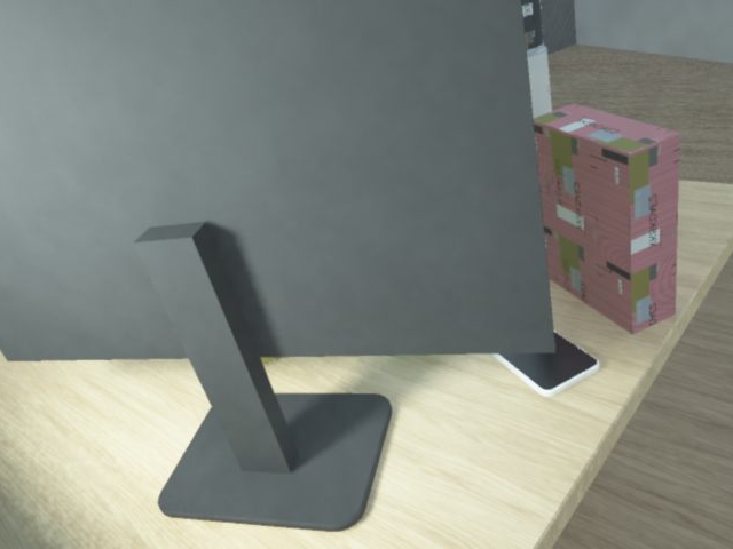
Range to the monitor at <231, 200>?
48.8 centimeters.

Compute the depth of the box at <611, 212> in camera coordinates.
64.6 centimeters.

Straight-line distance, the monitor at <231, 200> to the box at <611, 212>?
38.3 centimeters.

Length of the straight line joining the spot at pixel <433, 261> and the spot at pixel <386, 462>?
24.3 centimeters.

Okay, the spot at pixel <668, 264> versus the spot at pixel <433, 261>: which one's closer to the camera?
The spot at pixel <433, 261>.

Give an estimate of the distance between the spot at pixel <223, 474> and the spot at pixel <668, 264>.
50.5 centimeters.

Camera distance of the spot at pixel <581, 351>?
67.9 centimeters.

